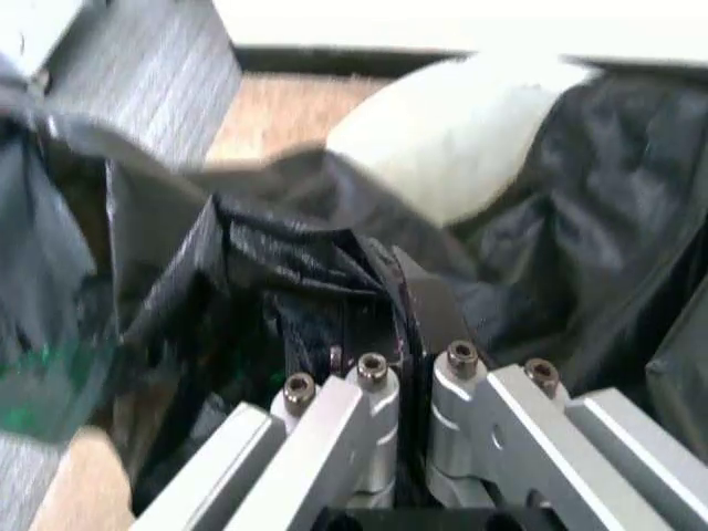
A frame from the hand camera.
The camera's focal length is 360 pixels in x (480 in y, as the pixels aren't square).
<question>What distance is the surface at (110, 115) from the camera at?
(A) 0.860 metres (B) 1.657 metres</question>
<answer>A</answer>
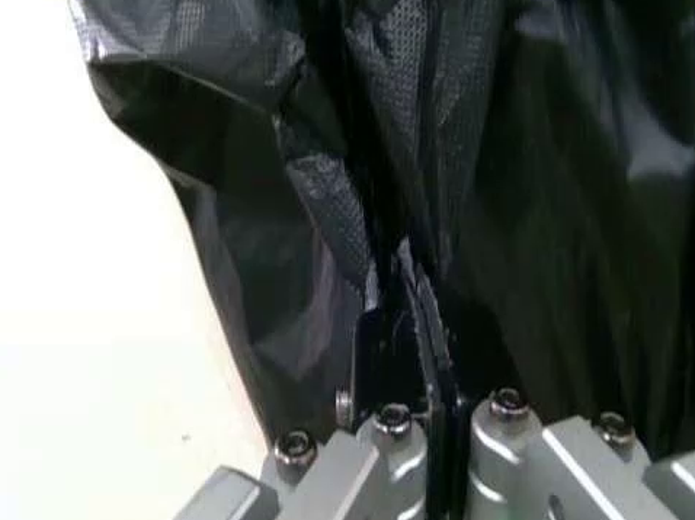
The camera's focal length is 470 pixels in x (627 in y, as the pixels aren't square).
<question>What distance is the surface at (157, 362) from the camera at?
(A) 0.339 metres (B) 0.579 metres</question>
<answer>A</answer>
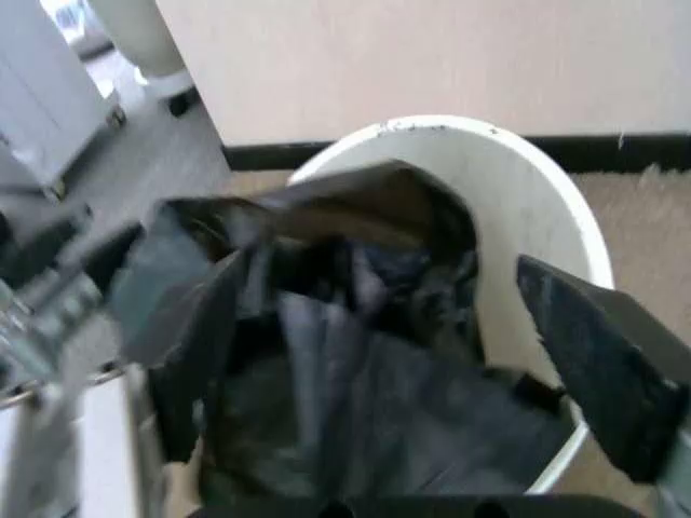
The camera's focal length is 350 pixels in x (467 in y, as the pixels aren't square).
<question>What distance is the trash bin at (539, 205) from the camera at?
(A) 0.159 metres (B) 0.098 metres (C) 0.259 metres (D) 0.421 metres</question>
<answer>C</answer>
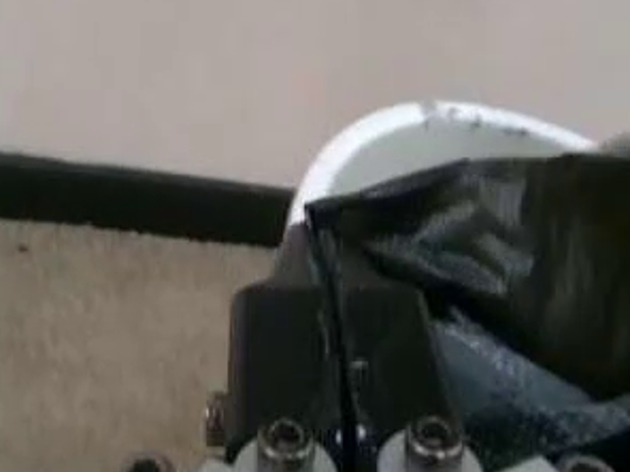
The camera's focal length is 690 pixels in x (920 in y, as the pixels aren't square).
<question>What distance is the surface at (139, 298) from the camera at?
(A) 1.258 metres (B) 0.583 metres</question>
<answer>B</answer>
